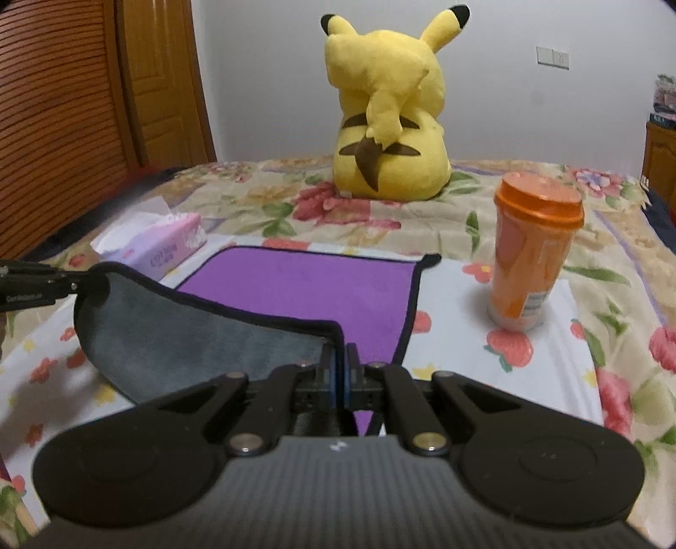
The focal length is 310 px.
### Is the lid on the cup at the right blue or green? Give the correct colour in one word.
Orange

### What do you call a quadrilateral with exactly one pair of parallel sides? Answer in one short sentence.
It is called a trapezoid, or a trapezium in British English.

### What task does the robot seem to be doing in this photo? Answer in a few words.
Folding or unfolding a cloth

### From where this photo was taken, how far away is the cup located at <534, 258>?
211 millimeters

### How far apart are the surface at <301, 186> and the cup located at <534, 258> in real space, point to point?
599 millimeters

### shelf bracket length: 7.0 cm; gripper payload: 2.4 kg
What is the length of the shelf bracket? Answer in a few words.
7.0 cm

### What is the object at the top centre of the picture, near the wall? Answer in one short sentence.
It is a Pikachu plush toy facing away from the camera.

